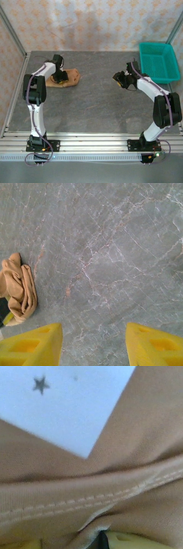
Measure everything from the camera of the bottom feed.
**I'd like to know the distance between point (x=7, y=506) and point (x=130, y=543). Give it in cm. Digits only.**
4.4

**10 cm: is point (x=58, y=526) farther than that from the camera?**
no

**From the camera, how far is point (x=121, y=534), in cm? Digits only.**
8.4

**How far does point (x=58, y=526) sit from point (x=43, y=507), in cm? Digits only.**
1.2

